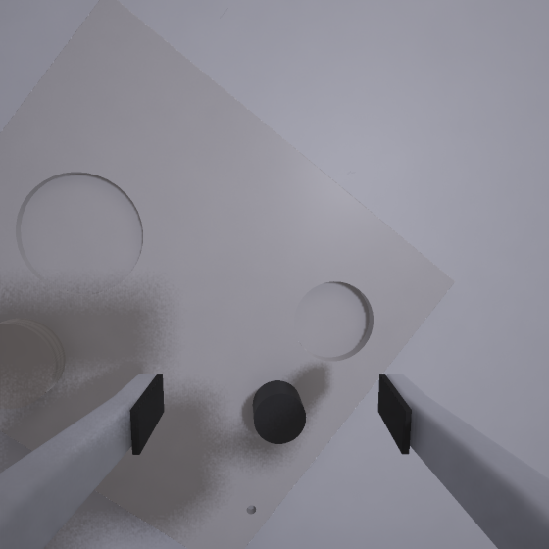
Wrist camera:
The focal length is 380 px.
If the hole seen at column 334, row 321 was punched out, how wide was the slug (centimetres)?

About 3.9 cm

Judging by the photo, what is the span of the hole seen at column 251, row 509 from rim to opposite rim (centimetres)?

About 0.5 cm

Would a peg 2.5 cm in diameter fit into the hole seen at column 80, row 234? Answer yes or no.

Yes

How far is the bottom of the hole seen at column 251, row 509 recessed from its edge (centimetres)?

About 0.4 cm

